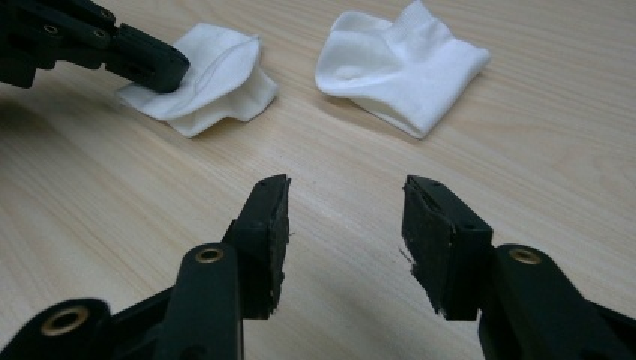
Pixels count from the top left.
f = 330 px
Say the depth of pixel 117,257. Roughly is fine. ~0.15 meters.
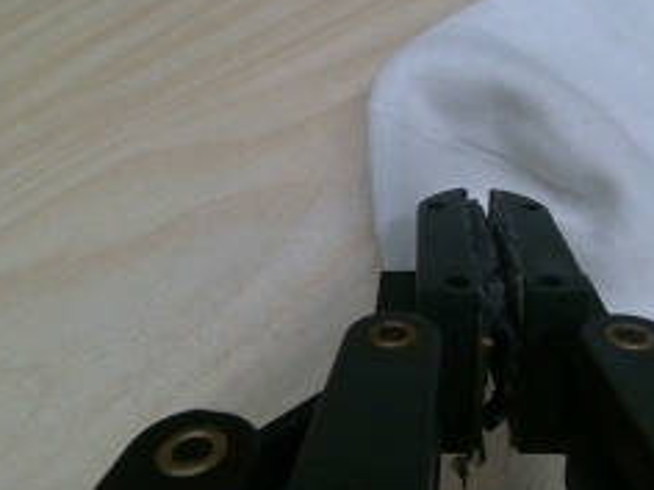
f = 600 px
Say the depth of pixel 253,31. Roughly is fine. ~0.14 meters.
